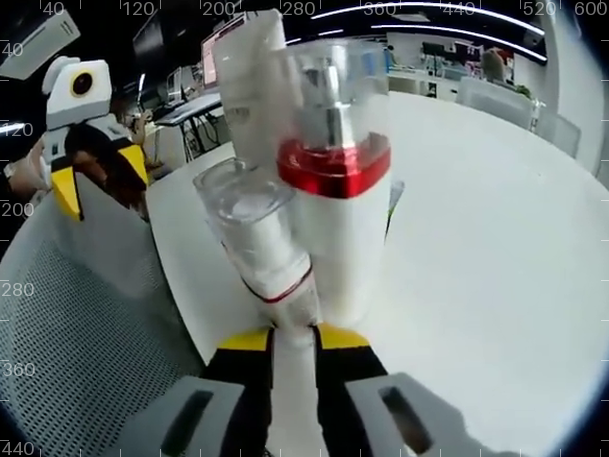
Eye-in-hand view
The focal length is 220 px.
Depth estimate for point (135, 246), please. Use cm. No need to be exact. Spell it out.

twenty-six centimetres

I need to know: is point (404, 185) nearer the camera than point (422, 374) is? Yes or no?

no

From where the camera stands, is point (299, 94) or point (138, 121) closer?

point (299, 94)

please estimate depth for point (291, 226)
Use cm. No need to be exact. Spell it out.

eight centimetres

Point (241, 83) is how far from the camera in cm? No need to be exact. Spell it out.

eight centimetres

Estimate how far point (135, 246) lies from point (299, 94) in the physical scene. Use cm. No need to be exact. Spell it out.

thirty-three centimetres

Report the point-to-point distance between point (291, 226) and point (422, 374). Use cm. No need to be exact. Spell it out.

fourteen centimetres

